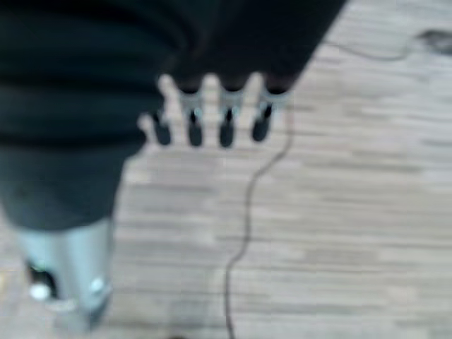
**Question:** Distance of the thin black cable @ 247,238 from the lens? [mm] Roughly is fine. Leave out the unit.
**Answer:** 602

